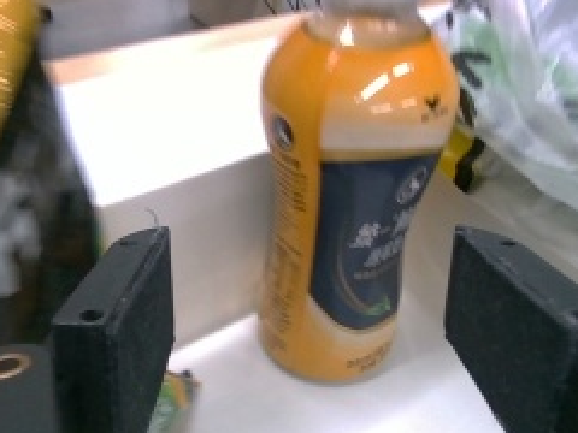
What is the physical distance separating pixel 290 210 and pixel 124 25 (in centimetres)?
206.2

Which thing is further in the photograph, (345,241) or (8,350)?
(345,241)

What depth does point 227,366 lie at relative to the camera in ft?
0.719

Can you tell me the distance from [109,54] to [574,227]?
0.436 m

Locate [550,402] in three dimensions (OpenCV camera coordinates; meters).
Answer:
(0.037, 0.026, 0.075)

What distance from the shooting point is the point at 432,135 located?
0.150 meters

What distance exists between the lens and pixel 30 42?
0.104 metres

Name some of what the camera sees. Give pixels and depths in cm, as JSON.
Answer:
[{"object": "bottle", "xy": [357, 188], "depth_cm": 15.5}]

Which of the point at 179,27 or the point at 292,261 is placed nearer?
the point at 292,261

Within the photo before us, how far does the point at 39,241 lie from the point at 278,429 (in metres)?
0.127

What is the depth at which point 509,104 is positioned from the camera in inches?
6.66

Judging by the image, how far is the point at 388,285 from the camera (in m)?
0.192

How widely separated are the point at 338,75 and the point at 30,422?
116mm

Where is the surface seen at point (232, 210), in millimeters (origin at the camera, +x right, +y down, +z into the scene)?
(-23, -2, 207)

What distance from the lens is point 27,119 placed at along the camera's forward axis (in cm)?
10.6

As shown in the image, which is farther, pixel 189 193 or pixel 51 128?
pixel 189 193

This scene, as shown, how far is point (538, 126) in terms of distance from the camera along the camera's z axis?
0.529 ft

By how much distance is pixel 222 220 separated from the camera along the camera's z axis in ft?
0.674
